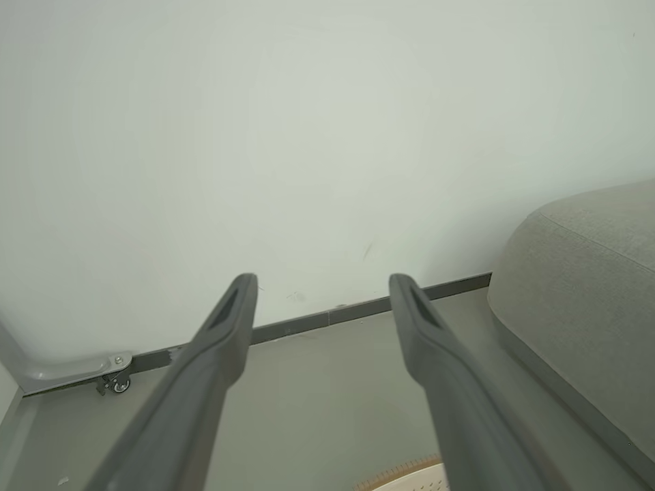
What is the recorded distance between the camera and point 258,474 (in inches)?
20.88

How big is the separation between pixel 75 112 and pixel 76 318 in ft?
1.307

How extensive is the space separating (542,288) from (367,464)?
16.58 inches

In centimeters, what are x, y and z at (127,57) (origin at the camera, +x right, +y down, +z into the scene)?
(-30.1, -28.4, 49.7)

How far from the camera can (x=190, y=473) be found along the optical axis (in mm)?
56

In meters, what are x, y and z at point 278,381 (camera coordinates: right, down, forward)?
(-0.105, 0.293, 0.694)

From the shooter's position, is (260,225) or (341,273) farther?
(341,273)

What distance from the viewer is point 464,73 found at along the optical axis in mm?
623

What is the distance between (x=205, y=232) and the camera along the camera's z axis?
645 millimetres

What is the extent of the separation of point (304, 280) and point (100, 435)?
500 millimetres

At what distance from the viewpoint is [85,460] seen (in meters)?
0.554

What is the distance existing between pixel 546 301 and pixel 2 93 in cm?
91.4

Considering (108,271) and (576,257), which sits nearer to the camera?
(576,257)

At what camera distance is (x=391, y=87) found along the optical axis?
1.987 feet

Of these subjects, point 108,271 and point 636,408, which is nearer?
point 636,408

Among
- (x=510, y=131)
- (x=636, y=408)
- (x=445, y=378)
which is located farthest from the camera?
(x=510, y=131)

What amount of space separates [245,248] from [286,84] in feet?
1.045

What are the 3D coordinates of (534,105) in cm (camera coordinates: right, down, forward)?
(43.6, -29.6, 68.7)

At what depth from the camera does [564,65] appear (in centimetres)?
65.7

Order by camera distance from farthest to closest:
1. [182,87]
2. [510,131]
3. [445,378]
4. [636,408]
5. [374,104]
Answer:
[510,131], [374,104], [182,87], [636,408], [445,378]

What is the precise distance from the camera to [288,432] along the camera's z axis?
1.949 ft

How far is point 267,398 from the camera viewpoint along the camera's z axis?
2.166 feet

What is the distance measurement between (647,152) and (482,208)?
19.31 inches
